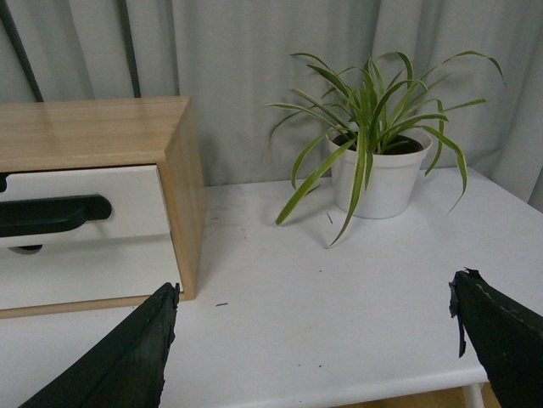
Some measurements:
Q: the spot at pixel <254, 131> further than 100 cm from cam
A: nope
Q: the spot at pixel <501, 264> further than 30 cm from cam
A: yep
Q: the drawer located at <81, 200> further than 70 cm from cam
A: nope
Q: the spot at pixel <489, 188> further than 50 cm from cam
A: yep
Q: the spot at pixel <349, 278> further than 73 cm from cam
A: nope
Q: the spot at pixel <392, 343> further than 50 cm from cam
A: nope
